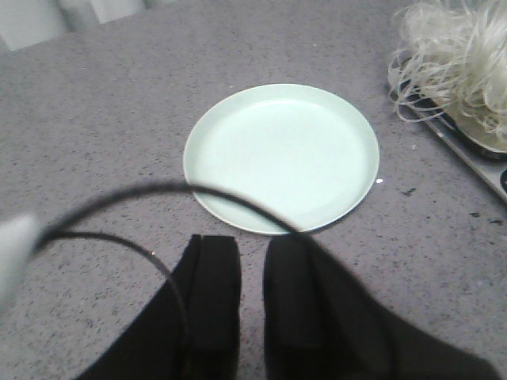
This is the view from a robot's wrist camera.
1. How wide is the plate, so I know how far to open the claw?
18.7 cm.
2. Please tell me whether the plate or the vermicelli is farther from the camera.
The plate.
